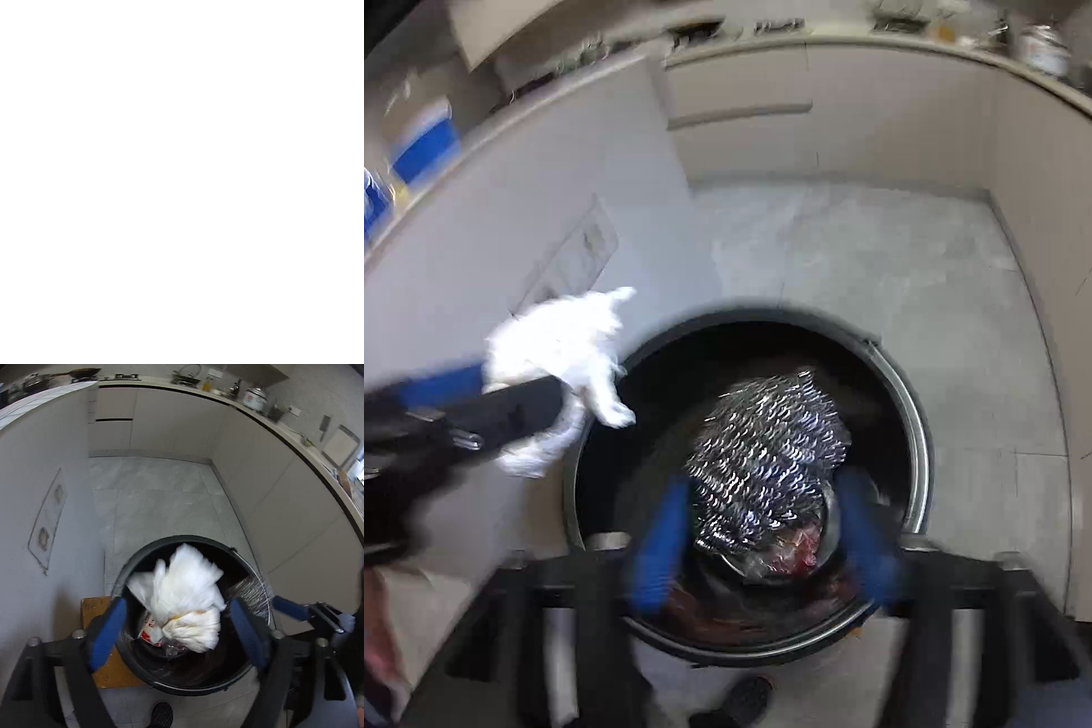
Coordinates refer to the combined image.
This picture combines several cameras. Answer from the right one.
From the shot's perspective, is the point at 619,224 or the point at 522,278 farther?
the point at 619,224

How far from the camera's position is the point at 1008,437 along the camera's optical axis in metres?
0.707

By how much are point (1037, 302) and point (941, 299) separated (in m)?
0.384

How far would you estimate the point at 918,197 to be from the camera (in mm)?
1316

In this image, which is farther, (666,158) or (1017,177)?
(1017,177)

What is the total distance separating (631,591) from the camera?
6.2 centimetres

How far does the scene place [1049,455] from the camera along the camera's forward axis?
0.634 meters

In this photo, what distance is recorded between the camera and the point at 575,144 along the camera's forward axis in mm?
317

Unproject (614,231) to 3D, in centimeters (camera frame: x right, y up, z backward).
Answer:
(-16.0, 18.5, -43.4)

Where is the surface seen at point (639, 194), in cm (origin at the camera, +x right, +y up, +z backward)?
(-14.0, 26.3, -47.4)

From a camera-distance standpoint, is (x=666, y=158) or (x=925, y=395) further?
(x=925, y=395)

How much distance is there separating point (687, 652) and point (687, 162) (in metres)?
1.936

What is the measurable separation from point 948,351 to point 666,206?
0.876 metres

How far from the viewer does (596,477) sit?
0.251 m

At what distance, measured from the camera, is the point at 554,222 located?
33.1cm

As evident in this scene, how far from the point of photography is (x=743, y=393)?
12.5 cm

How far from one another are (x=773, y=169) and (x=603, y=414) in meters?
1.758
